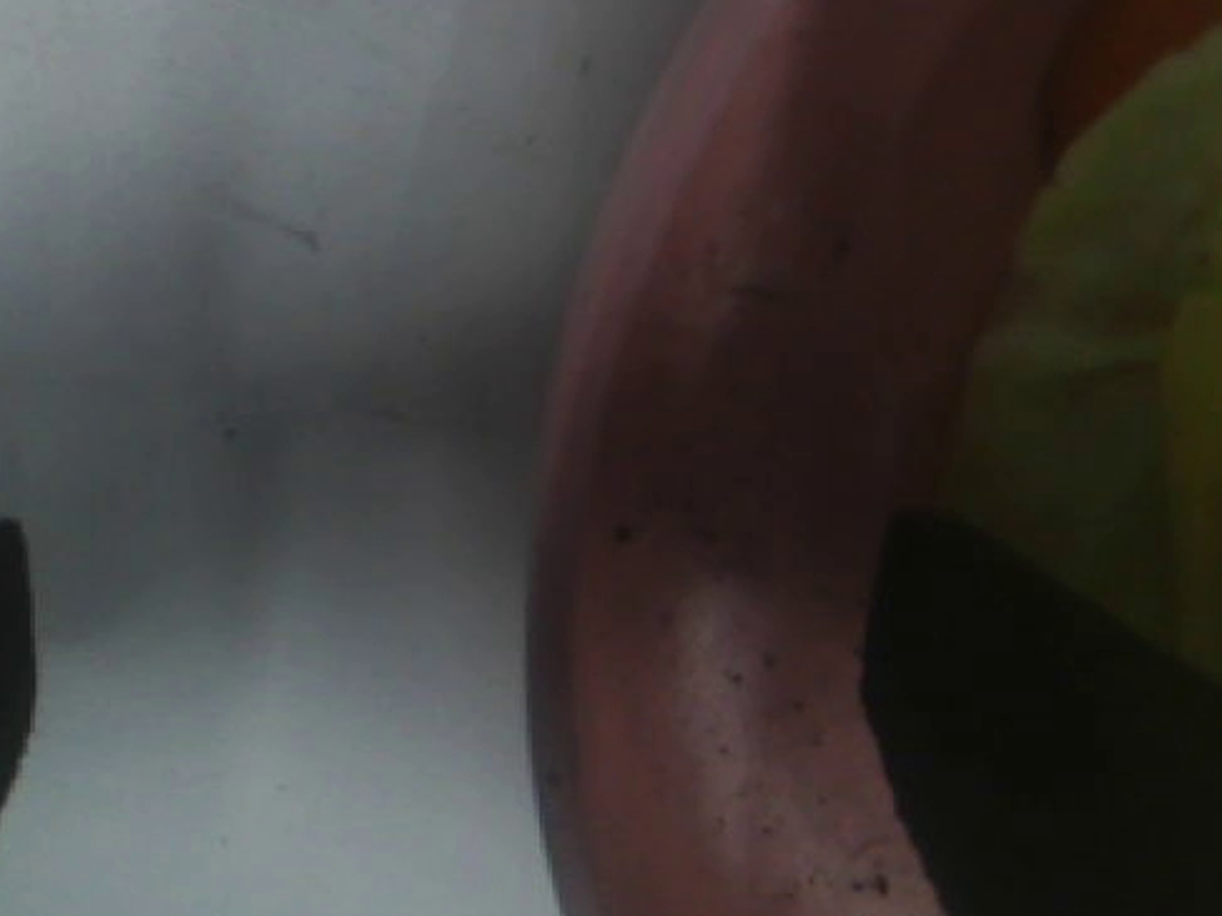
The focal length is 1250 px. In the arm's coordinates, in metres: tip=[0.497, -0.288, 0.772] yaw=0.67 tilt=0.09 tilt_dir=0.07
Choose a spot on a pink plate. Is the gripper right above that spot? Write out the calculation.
Pink plate: at (834, 169)
Going straight down, the gripper lands at: (443, 538)
Error right in the image ~ 0.036 m
Error up in the image ~ 0.040 m
Image right, in the arm's axes = (cos(yaw), sin(yaw)) = (cos(0.67), sin(0.67)) = (0.784, 0.621)
Image up, in the arm's axes = (-sin(yaw), cos(yaw)) = (-0.621, 0.784)
Move = error right * image right + error up * image up = 0.036 * (0.784, 0.621) + 0.040 * (-0.621, 0.784) = (0.003, 0.054) m
Target = tip + move = (0.497, -0.288) + (0.003, 0.054) = (0.500, -0.234) m
Length of the move = sqrt(0.003**2 + 0.054**2) = 0.054 m
Lined up (within 0.02 m)? 0.054 >= 0.02, so no
